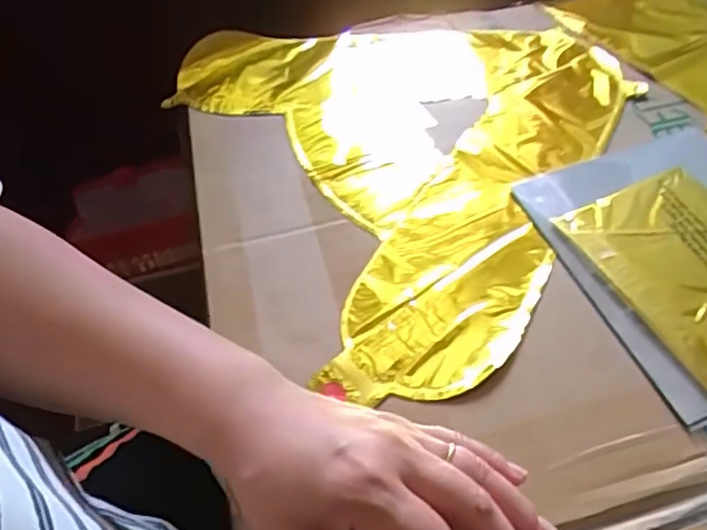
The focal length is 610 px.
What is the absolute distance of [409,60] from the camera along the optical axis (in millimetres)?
552

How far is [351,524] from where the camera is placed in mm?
245

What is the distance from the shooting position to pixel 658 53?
0.566m

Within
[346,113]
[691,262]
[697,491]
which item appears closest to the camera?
[697,491]

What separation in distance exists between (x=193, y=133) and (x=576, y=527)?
41.0cm

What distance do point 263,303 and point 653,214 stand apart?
0.888 feet

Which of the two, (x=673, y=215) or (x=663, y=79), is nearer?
(x=673, y=215)

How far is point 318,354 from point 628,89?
0.366 m

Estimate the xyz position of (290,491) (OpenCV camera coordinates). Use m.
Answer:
(-0.026, 0.094, 0.255)

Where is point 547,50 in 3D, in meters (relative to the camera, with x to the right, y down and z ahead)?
(0.185, -0.204, 0.573)

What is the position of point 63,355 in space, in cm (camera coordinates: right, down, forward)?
(-13.8, 4.3, 30.0)

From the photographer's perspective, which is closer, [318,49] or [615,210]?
[615,210]

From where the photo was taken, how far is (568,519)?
0.973 ft

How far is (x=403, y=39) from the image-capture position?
585mm

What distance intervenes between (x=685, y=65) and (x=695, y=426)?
1.257 feet

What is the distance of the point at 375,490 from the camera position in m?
0.240

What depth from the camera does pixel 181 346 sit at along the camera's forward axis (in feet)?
0.995

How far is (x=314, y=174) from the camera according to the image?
0.462m

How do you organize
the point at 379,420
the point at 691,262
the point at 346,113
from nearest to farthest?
the point at 379,420 < the point at 691,262 < the point at 346,113

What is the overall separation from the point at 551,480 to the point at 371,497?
118 mm

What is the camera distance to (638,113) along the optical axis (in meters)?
0.511

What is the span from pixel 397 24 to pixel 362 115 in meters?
0.188

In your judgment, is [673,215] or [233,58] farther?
[233,58]
